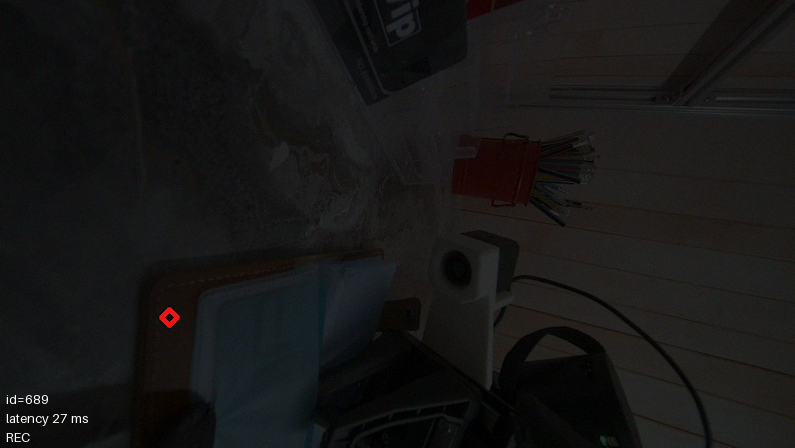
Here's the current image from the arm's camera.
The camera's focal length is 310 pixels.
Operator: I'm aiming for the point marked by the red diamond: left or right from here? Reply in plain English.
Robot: Easy: left.
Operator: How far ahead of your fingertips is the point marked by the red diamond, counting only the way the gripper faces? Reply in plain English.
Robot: I'd say 0.2 in.
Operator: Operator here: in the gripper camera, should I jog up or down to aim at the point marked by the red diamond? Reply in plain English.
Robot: Move up in the image.
